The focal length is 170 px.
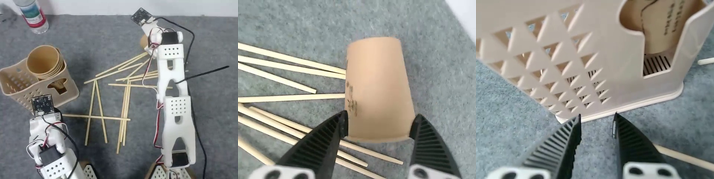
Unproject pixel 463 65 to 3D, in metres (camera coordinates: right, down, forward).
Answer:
(0.152, -0.036, 0.250)

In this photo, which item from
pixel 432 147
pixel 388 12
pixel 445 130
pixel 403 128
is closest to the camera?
pixel 432 147

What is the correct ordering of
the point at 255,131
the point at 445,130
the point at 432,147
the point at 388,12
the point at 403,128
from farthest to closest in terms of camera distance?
the point at 445,130, the point at 388,12, the point at 255,131, the point at 403,128, the point at 432,147

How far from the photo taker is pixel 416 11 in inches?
8.68

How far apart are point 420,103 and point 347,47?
0.122 m

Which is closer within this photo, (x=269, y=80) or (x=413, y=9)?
(x=269, y=80)

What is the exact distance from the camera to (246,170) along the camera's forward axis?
0.549 ft

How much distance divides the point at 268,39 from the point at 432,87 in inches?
8.18

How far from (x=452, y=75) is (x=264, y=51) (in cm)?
24.3

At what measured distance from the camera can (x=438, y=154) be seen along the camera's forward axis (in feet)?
0.281

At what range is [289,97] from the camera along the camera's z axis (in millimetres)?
176

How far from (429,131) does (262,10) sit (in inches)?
7.29

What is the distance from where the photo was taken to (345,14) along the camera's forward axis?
191mm

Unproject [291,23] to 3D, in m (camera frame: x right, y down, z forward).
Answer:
(-0.072, -0.069, 0.175)

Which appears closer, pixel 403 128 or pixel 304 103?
pixel 403 128

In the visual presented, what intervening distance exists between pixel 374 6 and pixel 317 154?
0.588 feet

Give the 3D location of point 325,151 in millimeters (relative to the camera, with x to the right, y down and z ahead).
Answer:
(-19, 33, 91)

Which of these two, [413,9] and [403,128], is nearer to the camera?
[403,128]

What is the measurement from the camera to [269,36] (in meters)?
0.169

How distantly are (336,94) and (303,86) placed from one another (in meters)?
0.036

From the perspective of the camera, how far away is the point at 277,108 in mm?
175

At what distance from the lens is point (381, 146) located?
8.37 inches

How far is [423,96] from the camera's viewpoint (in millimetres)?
229
